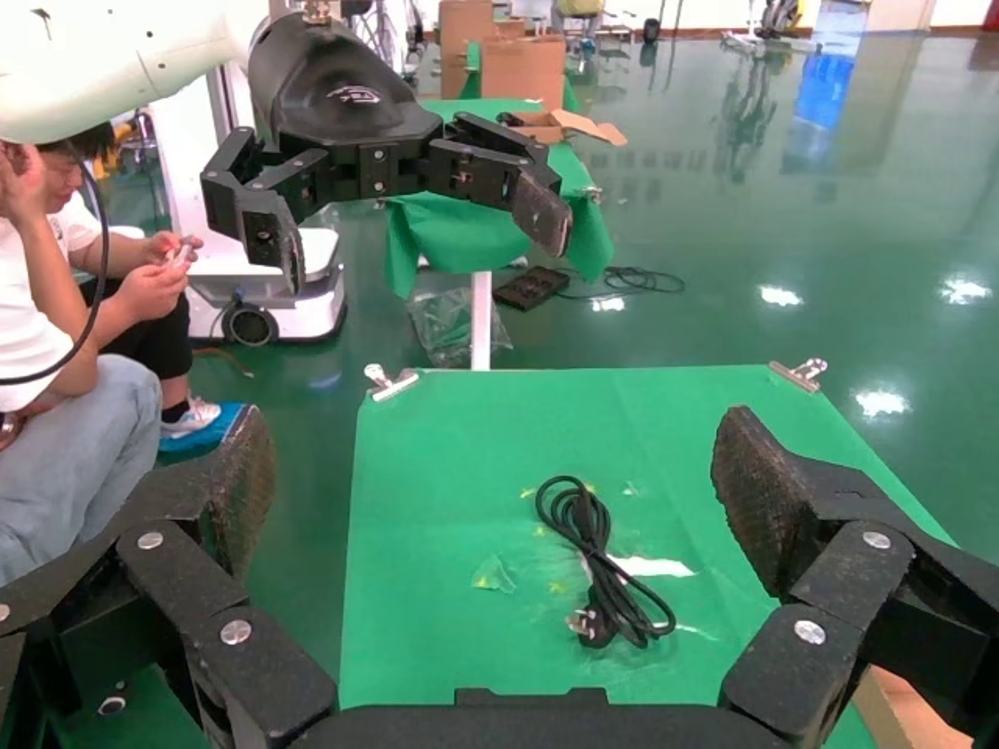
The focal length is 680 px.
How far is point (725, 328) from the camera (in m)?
2.557
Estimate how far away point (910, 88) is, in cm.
533.0
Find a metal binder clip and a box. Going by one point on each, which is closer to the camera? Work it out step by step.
Metal binder clip: pixel (803, 375), depth ≈ 92.3 cm
Box: pixel (522, 61), depth ≈ 353.2 cm
Compare the depths: 92.3 < 353.2
Answer: metal binder clip
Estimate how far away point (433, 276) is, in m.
2.703
